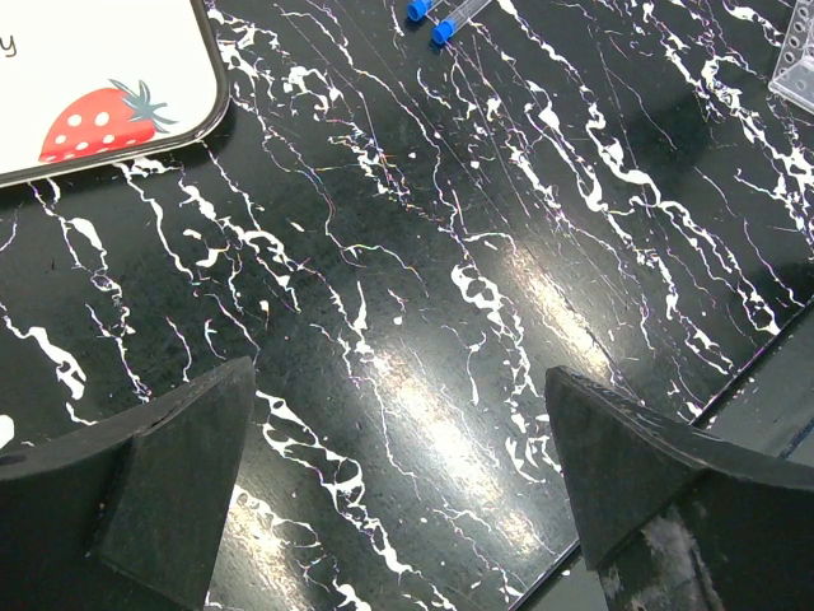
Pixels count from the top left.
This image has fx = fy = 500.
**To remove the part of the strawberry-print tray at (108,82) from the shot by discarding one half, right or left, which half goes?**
left

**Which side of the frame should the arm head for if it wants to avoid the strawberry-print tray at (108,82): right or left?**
right

